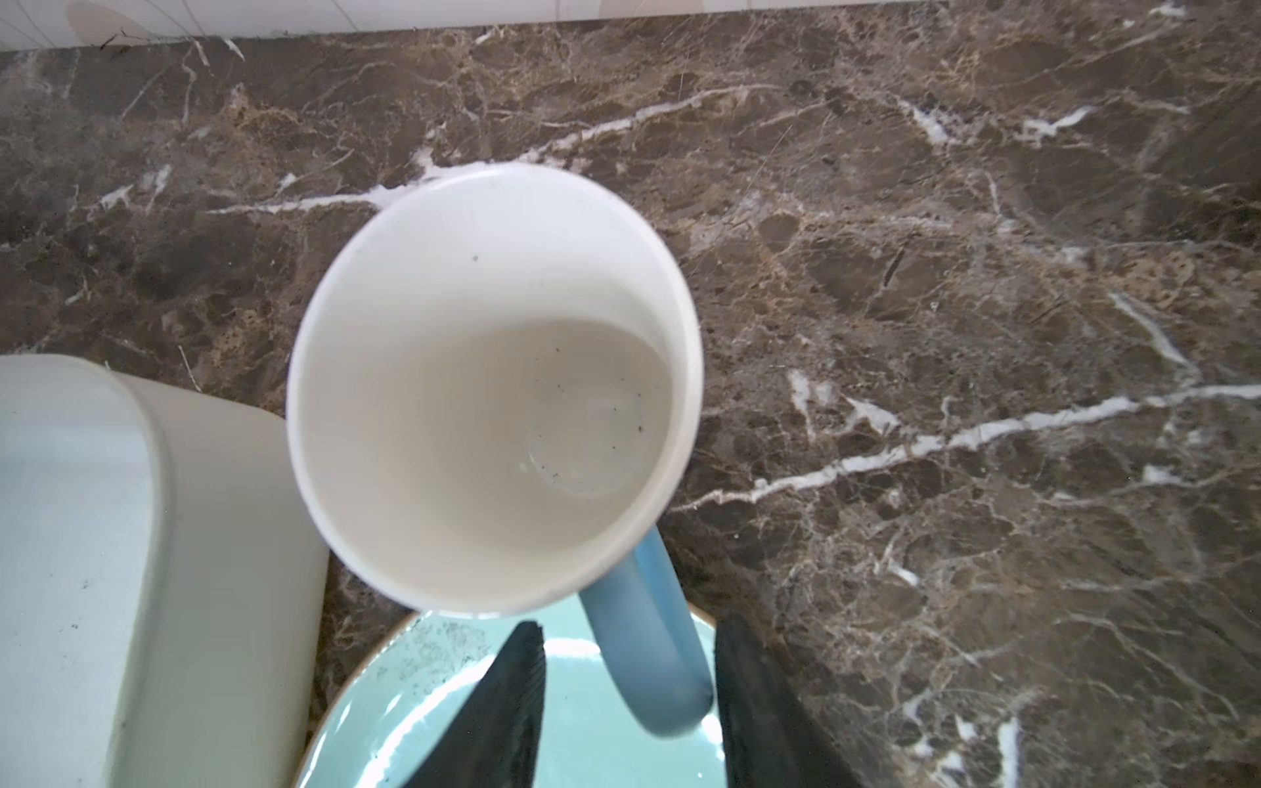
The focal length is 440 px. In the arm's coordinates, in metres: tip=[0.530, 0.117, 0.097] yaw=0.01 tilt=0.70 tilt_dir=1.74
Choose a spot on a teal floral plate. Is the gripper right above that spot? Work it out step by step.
Teal floral plate: at (404, 693)
Spot straight below the gripper: (626, 642)
Gap right in the picture ≈ -0.093 m
Gap up in the picture ≈ -0.037 m
Picture right, in the arm's axes = (cos(yaw), sin(yaw)) = (cos(0.01), sin(0.01)) = (1.000, 0.010)
Picture up, in the arm's axes = (-sin(yaw), cos(yaw)) = (-0.010, 1.000)
Move = gap right * picture right + gap up * picture up = -0.093 * (1.000, 0.010) + (-0.037) * (-0.010, 1.000) = (-0.093, -0.038) m
Target = tip + move = (0.530, 0.117) + (-0.093, -0.038) = (0.437, 0.079) m
Distance to move = sqrt((-0.093)^2 + (-0.038)^2) = 0.100 m
Lined up (within 0.02 m)? 0.100 >= 0.02, so no
